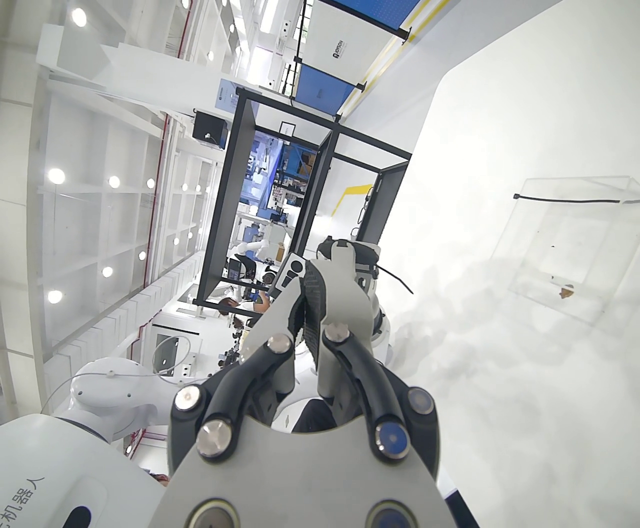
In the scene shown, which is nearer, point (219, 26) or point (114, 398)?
point (114, 398)

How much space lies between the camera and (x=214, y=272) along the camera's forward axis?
37.14 inches

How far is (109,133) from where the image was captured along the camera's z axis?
2.847 meters

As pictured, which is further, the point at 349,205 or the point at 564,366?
the point at 349,205

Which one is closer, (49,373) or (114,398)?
(114,398)

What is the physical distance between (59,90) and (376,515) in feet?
11.230

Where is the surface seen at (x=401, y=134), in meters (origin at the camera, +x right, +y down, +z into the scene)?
(0.805, -1.106, 2.117)

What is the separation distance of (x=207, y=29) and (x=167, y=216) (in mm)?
3127

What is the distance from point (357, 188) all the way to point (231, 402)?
280.3 centimetres

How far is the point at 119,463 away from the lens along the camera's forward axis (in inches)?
10.49

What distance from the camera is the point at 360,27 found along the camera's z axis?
103.94 inches

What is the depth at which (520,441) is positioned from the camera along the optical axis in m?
0.212

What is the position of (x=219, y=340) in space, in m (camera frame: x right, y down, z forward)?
(-1.723, 1.551, 4.554)

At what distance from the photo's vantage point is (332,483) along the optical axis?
5.0 cm

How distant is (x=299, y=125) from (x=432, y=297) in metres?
3.687

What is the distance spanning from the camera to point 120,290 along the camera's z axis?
3762 mm

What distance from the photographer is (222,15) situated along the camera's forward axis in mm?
3963
